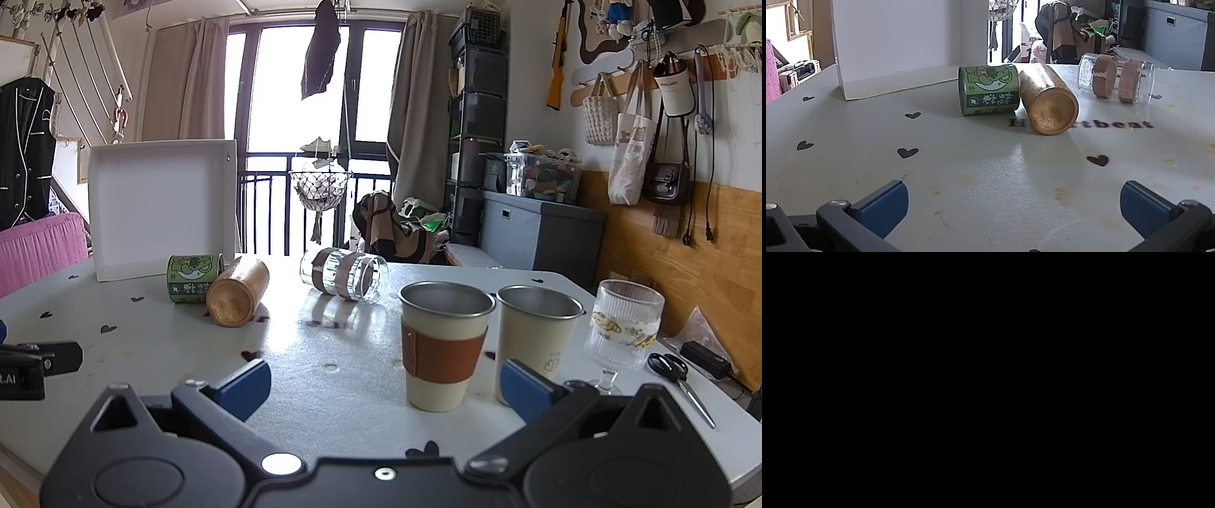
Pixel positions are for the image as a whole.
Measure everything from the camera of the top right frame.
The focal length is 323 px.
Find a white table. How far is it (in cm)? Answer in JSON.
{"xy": [971, 182], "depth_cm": 33.3}
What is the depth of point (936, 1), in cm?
69.0
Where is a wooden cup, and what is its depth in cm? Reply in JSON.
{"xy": [1048, 99], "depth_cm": 42.1}
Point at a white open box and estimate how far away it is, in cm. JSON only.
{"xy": [906, 18], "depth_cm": 65.8}
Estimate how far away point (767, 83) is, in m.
1.298
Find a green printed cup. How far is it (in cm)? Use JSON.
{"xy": [988, 90], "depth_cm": 45.9}
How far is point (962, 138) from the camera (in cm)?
42.4
